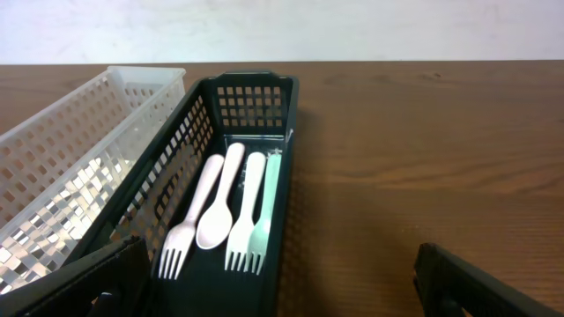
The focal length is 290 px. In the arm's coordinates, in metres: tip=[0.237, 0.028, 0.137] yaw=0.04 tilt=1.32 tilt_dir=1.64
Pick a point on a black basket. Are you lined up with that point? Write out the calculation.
Black basket: at (235, 108)
Where the gripper would land if lowered vertically: below the picture
Gap right in the picture ≈ -0.069 m
Gap up in the picture ≈ 0.279 m
Picture right, in the arm's axes = (cos(yaw), sin(yaw)) = (cos(0.04), sin(0.04)) = (0.999, 0.040)
Picture up, in the arm's axes = (-sin(yaw), cos(yaw)) = (-0.040, 0.999)
Move = gap right × picture right + gap up × picture up = -0.069 × (0.999, 0.040) + 0.279 × (-0.040, 0.999) = (-0.080, 0.276) m
New position = tip + move = (0.237, 0.028) + (-0.080, 0.276) = (0.157, 0.304) m
Distance to move = √((-0.080)² + 0.276²) = 0.287 m
Lined up (within 0.02 m)? 0.287 ≥ 0.02, so no
